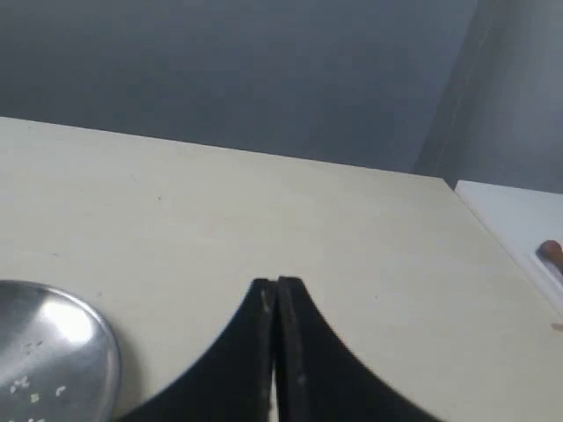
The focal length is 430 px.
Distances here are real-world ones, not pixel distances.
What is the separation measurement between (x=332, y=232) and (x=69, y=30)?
64.4 centimetres

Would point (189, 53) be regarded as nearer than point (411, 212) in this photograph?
No

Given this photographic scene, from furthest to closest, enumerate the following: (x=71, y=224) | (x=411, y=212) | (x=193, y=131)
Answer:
(x=193, y=131) > (x=411, y=212) > (x=71, y=224)

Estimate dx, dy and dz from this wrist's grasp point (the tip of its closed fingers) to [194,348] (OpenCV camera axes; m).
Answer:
(-0.068, 0.092, 0.228)

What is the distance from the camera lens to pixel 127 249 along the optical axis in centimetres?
44.0

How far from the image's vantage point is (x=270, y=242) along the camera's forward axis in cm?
49.3

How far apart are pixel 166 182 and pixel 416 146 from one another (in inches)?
26.27

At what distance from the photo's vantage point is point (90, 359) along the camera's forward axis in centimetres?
31.6

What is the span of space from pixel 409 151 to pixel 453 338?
682mm

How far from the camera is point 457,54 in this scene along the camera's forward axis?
92.9 centimetres

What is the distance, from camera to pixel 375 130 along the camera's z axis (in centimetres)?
99.5

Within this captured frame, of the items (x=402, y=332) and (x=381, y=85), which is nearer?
(x=402, y=332)

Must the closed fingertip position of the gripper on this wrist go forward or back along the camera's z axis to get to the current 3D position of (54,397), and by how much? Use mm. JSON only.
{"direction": "forward", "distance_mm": 170}

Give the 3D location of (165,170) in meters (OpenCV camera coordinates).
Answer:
(-0.157, -0.031, 0.596)

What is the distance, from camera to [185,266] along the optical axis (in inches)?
16.98

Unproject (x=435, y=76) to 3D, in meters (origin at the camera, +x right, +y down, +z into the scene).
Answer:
(0.336, -0.255, 0.949)

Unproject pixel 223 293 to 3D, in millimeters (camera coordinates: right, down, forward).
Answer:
(-53, 94, 408)

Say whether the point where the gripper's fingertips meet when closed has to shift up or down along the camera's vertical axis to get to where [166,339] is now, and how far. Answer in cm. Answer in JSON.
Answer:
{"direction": "down", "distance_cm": 8.6}

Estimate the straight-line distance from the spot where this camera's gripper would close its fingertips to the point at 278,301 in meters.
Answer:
0.022

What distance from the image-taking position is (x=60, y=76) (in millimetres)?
856

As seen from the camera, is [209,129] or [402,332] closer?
[402,332]

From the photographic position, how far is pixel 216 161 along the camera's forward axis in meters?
0.651

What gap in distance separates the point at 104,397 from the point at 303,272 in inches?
8.87

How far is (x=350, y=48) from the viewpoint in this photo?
0.896 m

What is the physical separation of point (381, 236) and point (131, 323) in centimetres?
31.7

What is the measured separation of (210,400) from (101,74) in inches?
35.75

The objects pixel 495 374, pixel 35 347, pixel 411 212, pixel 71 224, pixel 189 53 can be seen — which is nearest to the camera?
pixel 35 347
